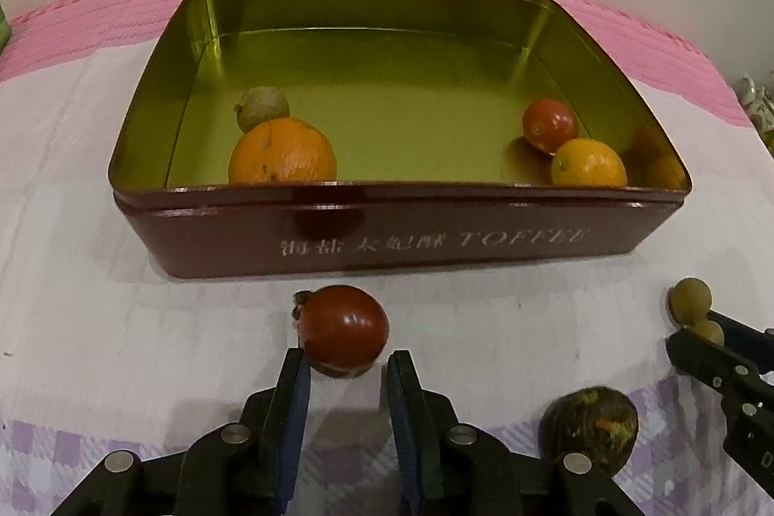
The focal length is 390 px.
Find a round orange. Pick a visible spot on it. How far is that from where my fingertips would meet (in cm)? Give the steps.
Where the fingertips would meet: pixel (344, 359), depth ≈ 13.1 cm
Round orange: pixel (275, 150), depth ≈ 12.7 cm
Ahead = object depth − fingertip depth = 12.7 − 13.1 = -0.4 cm
Right of the fingertips ≈ -2.4 cm
Down from the fingertips ≈ -7.2 cm
Distance = √(ahead² + right² + down²) = √((-0.4)² + (-2.4)² + (-7.2)²) = 7.6 cm
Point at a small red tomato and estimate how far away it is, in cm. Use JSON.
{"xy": [548, 122], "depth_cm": 16.5}
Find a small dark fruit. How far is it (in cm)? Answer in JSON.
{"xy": [596, 422], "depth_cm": 10.1}
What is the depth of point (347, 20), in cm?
22.2
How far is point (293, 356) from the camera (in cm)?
11.3
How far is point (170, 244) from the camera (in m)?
0.118
